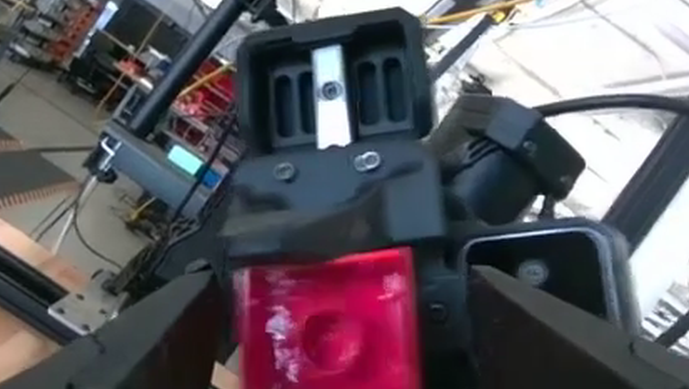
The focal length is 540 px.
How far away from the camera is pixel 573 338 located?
0.076 meters

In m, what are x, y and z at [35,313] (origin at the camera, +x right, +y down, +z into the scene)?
(-0.313, 0.120, 0.518)

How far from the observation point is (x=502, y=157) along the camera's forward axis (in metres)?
0.248

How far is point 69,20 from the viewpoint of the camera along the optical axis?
5001mm

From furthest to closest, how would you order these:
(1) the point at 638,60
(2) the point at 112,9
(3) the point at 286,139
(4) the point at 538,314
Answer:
(2) the point at 112,9
(1) the point at 638,60
(3) the point at 286,139
(4) the point at 538,314

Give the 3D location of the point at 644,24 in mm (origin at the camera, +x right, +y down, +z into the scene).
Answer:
(1848, -1056, 3497)

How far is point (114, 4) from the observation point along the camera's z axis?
5025 millimetres

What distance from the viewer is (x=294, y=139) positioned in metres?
0.169

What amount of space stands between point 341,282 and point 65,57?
5872mm

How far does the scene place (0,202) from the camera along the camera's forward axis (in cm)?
276.6

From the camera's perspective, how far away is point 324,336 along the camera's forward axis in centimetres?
10.6

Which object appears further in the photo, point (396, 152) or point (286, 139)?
point (286, 139)

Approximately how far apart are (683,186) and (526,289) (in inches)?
23.68

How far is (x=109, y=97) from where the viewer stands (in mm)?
5317

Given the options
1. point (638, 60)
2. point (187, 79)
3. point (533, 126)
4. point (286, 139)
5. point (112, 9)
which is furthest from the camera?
point (112, 9)

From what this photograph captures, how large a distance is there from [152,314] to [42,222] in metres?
3.261

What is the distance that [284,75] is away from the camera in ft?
0.578

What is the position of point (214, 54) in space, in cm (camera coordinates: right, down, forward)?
(-25.4, -27.1, 102.6)

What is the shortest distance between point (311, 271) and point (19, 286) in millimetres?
550

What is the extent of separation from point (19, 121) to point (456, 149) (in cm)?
475.5

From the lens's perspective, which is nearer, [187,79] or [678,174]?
[678,174]

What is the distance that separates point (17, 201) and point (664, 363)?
3.439 metres

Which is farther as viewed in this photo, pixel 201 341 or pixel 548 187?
pixel 548 187
